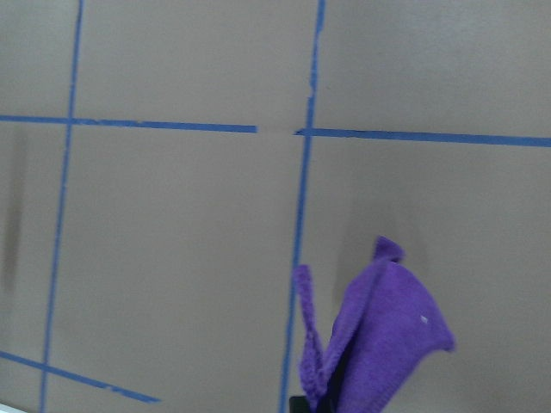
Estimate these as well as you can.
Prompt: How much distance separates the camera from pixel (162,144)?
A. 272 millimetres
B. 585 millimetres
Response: B.

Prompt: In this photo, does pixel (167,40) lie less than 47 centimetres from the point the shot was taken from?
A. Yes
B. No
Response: B.

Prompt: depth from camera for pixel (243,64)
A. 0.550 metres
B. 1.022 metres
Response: A.

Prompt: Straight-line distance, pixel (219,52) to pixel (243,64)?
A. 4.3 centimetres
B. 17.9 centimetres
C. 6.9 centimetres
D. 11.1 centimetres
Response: A.

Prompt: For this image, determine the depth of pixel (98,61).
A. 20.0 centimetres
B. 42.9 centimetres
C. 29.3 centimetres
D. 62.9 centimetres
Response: D.

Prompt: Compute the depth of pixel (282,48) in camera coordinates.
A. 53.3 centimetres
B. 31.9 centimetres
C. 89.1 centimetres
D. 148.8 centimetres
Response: A.

